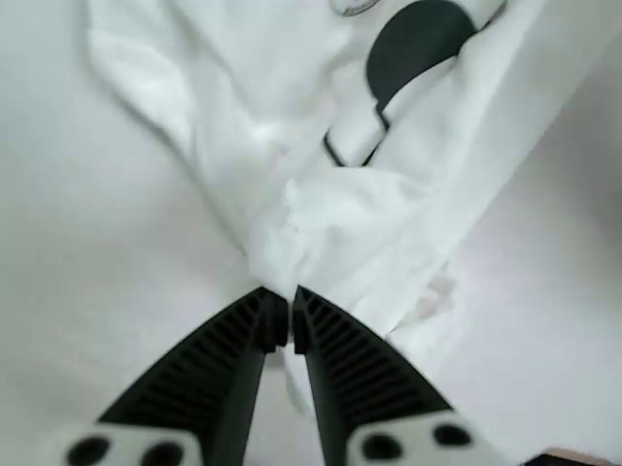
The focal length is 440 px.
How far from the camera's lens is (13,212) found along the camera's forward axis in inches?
7.98

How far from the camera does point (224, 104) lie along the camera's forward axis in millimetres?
178

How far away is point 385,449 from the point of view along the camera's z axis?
2.93 inches

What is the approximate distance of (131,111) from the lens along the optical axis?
7.19 inches

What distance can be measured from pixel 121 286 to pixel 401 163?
146 millimetres

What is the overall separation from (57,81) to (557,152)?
0.208 meters

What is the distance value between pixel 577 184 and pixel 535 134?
3.2cm

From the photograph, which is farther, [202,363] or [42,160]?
[42,160]

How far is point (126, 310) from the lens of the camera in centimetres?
22.1

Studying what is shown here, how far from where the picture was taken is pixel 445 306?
0.704 ft

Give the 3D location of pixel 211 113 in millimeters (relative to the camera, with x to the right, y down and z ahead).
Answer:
(-41, -50, 179)

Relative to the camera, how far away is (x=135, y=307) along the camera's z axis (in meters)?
0.220

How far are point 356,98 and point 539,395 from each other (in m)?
0.185

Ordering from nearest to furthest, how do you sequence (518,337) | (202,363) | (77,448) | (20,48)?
1. (77,448)
2. (202,363)
3. (20,48)
4. (518,337)

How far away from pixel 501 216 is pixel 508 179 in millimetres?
17

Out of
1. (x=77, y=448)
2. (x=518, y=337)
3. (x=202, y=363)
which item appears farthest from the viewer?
(x=518, y=337)

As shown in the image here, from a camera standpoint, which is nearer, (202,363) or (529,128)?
(202,363)

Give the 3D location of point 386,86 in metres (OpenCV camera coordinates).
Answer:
(0.029, -0.056, 0.167)

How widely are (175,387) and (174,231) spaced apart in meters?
0.124

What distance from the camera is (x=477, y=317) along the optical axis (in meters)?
0.217

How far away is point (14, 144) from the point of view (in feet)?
0.624

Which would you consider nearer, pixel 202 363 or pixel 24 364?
pixel 202 363

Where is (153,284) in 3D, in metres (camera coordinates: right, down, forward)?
(-0.077, 0.025, 0.215)
